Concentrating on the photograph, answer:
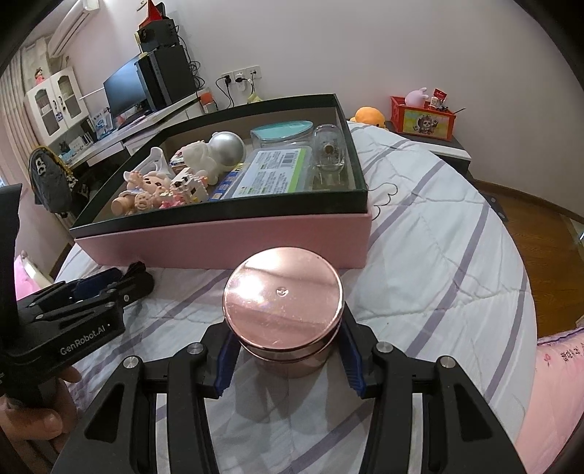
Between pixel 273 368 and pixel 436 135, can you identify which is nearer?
pixel 273 368

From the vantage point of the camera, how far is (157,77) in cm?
76.9

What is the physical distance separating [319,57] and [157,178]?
4.005ft

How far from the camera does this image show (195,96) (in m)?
1.024

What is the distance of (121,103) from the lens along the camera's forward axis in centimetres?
104.1

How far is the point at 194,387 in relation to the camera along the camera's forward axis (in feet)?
0.186

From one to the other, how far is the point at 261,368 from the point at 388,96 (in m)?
1.371

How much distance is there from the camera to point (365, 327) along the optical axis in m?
0.090

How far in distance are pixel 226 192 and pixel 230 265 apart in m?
0.064

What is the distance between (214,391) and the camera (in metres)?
0.062

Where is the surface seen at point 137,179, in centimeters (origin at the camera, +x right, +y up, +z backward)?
(-13.4, 6.3, -16.2)

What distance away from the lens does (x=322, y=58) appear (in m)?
0.869

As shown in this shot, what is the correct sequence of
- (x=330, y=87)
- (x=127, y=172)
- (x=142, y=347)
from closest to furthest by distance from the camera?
(x=142, y=347)
(x=127, y=172)
(x=330, y=87)

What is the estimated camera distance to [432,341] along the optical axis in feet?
0.322

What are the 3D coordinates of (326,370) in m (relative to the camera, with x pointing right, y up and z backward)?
(0.020, -0.062, -0.103)

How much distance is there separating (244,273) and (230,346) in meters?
0.031

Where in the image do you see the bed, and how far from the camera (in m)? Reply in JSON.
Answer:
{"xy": [456, 255], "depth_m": 0.128}

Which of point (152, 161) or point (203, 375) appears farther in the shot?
point (152, 161)
